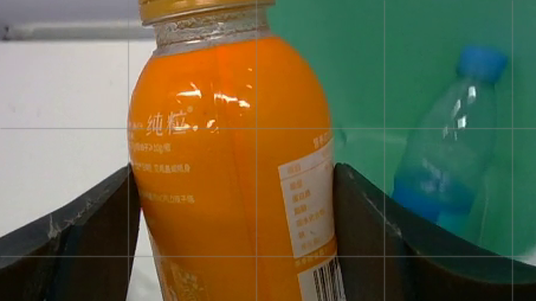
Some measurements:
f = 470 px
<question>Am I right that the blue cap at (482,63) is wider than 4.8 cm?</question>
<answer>No</answer>
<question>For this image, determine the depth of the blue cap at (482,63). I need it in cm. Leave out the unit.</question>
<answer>32.9</answer>
